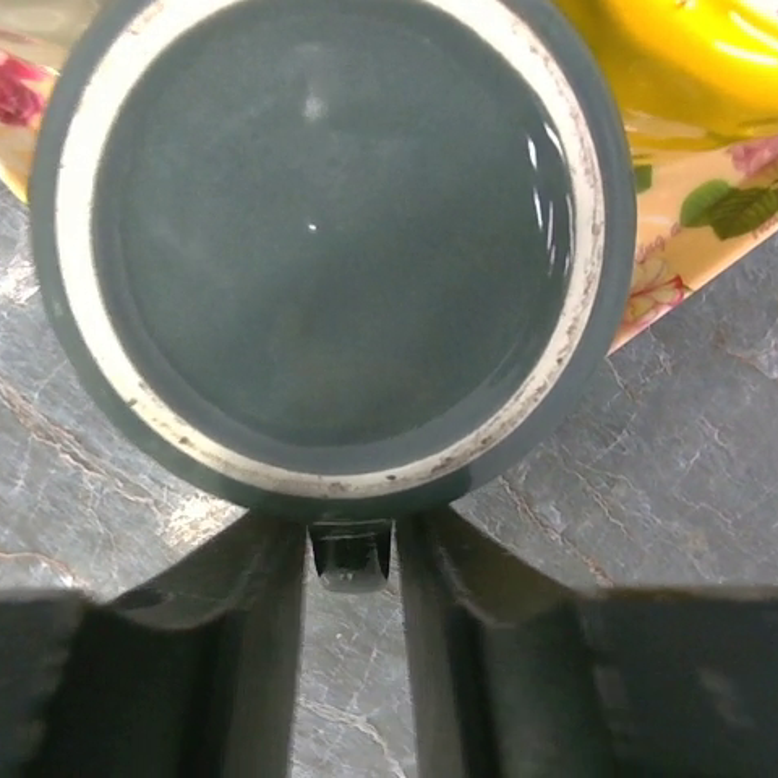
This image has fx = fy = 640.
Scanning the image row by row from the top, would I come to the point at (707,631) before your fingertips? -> No
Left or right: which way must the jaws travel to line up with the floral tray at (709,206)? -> Right
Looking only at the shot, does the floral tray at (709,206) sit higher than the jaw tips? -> Yes
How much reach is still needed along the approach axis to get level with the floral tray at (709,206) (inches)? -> 2.5 inches
